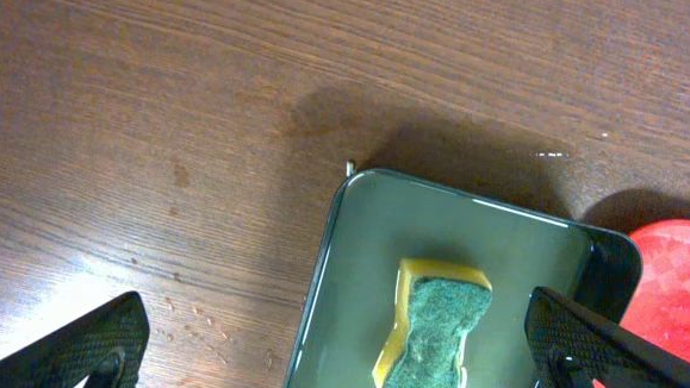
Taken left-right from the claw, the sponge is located 6.5 cm to the right.
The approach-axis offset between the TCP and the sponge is 11.2 cm.
